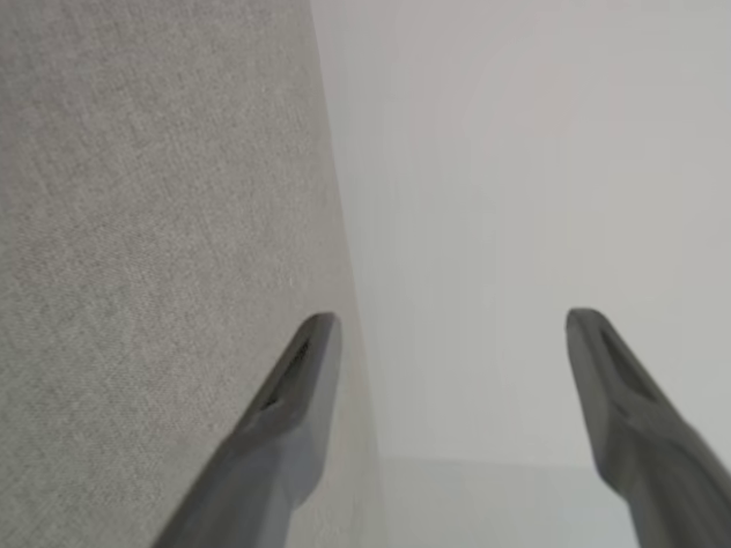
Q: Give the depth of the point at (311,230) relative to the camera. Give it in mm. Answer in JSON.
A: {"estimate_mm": 330}
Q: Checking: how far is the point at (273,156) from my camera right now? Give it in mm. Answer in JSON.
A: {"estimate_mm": 280}
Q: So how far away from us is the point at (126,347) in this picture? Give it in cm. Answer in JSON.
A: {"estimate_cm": 18.9}
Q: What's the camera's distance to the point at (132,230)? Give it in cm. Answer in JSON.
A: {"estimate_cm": 18.9}
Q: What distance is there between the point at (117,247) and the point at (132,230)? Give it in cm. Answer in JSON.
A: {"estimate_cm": 0.8}
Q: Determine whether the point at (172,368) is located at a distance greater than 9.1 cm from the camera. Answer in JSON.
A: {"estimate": true}
